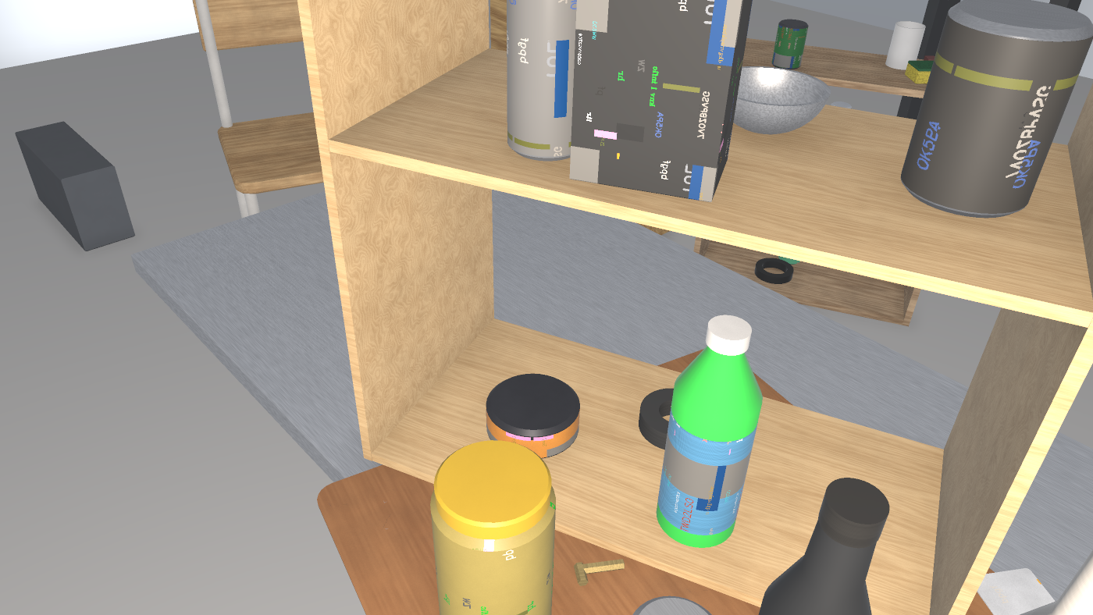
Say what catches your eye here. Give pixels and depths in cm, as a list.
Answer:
- bowl (777,93): 61.6 cm
- bottle (710,438): 58.5 cm

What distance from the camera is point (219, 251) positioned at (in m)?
1.03

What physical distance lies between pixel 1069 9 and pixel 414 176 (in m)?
0.46

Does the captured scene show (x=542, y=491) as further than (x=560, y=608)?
No

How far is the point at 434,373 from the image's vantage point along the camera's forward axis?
804 millimetres

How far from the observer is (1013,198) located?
1.565ft

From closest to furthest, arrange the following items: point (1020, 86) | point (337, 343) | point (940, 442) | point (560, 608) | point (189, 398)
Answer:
point (1020, 86)
point (560, 608)
point (940, 442)
point (337, 343)
point (189, 398)

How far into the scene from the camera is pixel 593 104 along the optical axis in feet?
1.59

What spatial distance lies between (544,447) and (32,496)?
154.9 cm

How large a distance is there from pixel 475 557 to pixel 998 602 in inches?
16.14

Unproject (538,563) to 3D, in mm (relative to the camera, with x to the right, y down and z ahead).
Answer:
(-5, 166, 531)

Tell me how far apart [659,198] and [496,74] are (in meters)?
0.25

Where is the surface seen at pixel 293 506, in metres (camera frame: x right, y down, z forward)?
(-0.542, 0.427, 1.757)

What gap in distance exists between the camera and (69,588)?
1.58 meters

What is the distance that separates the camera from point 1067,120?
372.0 centimetres

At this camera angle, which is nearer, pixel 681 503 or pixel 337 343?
pixel 681 503

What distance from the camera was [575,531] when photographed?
66.4cm

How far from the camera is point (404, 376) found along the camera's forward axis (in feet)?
2.46
